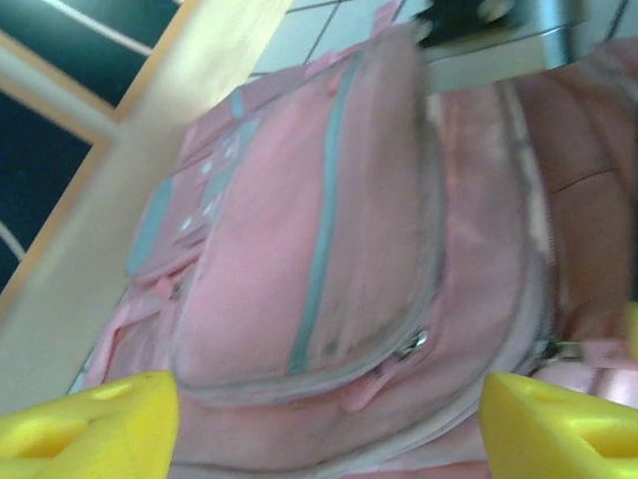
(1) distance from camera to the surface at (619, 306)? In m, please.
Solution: 0.159
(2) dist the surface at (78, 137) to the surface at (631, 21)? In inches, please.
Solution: 18.7
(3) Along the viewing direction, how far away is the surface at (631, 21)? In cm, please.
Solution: 28.0
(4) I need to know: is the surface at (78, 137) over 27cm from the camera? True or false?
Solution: True
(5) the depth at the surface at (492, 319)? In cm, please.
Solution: 16.5
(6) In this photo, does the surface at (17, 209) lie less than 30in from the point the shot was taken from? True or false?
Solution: True
